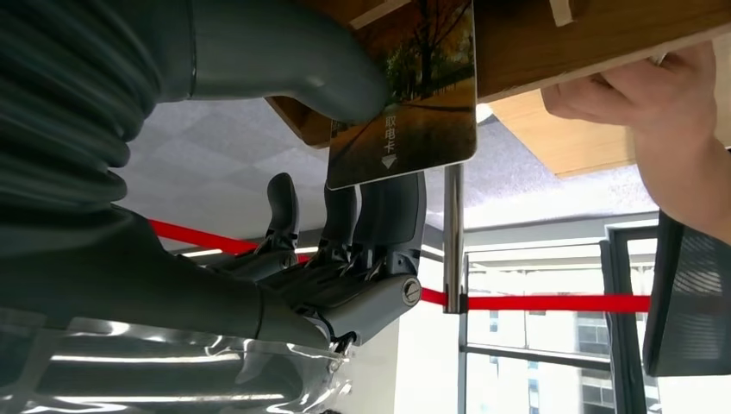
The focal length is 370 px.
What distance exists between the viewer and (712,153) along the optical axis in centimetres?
28.9

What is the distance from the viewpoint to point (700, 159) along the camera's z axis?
292 mm

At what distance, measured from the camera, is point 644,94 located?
21.7 cm

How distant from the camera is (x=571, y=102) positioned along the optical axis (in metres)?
0.236

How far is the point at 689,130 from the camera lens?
255 mm

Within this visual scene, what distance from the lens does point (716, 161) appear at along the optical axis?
0.299 metres

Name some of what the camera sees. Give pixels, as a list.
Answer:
- card [405, 96]
- box [586, 35]
